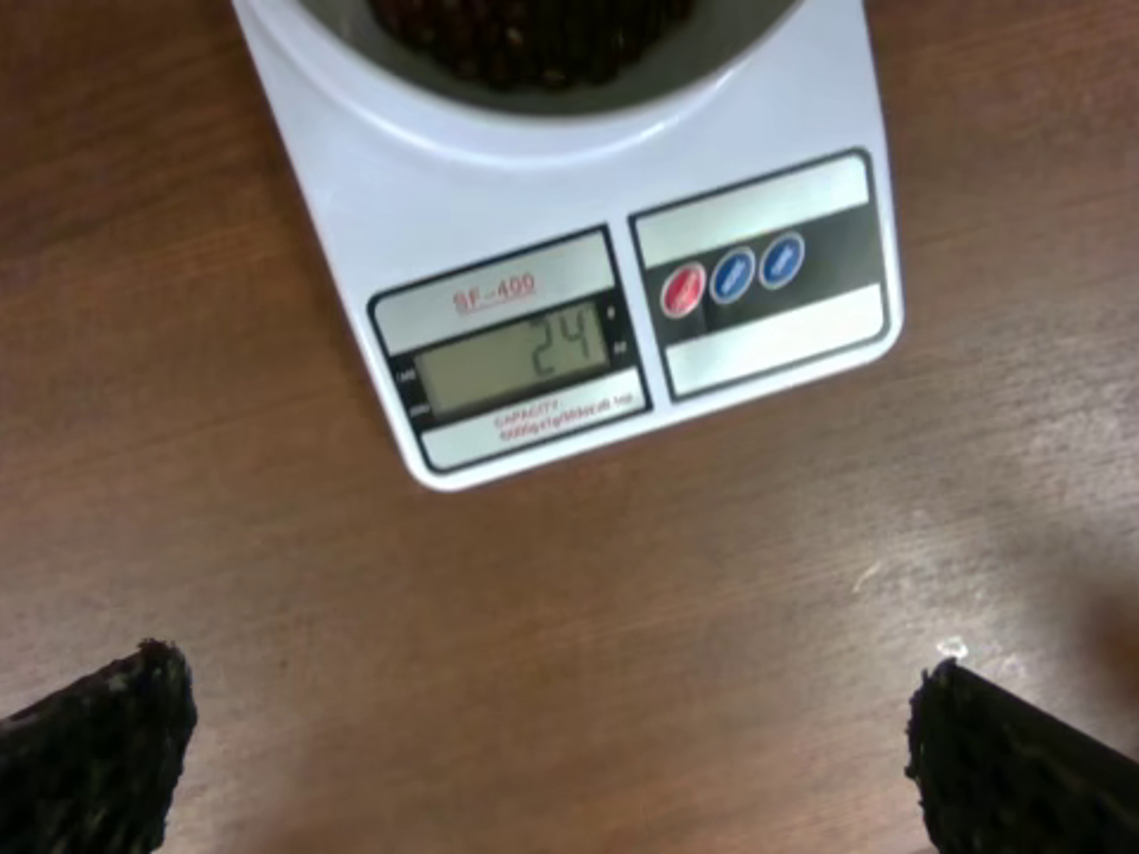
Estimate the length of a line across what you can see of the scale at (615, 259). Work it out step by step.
Physical span ≈ 15.2 cm
Edges: (327, 251), (877, 86)
Apparent span = √((877 - 327)² + (251 - 86)²) = 574 px
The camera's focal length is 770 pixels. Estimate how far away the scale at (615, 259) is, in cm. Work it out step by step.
Depth = focal length × physical span / apparent span = 770 × 15.2 / 574 = 20.4 cm
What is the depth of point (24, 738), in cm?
7.0
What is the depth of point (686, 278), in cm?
21.5
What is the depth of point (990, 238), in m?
0.24
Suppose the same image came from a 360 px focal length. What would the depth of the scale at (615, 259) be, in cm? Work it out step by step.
Depth = focal length × physical span / apparent span = 360 × 15.2 / 574 = 9.5 cm
